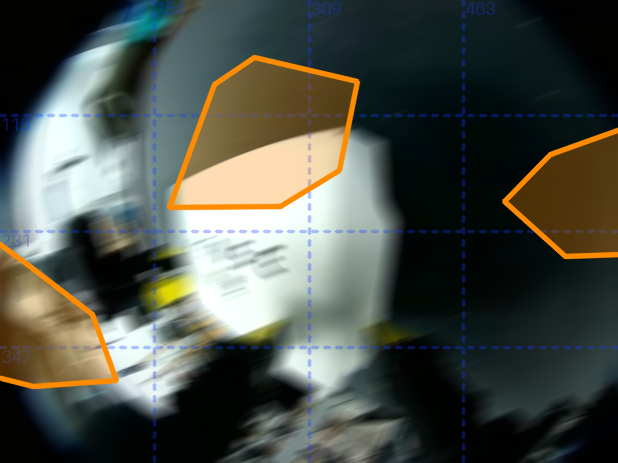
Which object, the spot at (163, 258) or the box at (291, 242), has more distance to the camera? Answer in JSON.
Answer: {"estimate": "spot at (163, 258)"}
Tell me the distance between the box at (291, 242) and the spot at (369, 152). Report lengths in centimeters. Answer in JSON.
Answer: {"estimate_cm": 5.9}
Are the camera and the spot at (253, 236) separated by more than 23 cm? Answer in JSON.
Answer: {"estimate": false}
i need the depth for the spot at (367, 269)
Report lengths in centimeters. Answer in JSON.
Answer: {"estimate_cm": 10.7}
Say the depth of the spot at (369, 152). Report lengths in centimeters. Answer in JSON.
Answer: {"estimate_cm": 9.2}
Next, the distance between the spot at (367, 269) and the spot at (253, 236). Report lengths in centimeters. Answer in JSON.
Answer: {"estimate_cm": 6.6}
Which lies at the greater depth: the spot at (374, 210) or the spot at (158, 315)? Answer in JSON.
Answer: {"estimate": "spot at (158, 315)"}
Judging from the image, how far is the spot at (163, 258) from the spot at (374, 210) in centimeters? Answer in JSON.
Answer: {"estimate_cm": 22.9}
